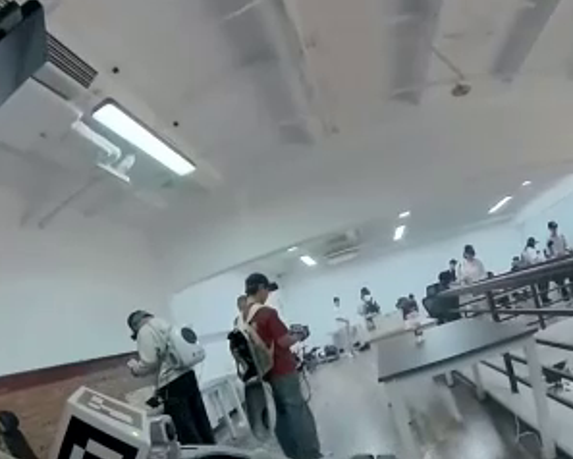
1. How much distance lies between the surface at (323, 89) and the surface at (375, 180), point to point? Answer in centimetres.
133.8 cm
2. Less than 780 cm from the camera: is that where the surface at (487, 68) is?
Yep
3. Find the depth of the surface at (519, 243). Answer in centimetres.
436.6 cm
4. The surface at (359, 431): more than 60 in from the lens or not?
Yep
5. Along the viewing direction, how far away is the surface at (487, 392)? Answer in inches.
71.2 in
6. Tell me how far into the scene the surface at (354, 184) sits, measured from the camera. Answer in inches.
159.6 in
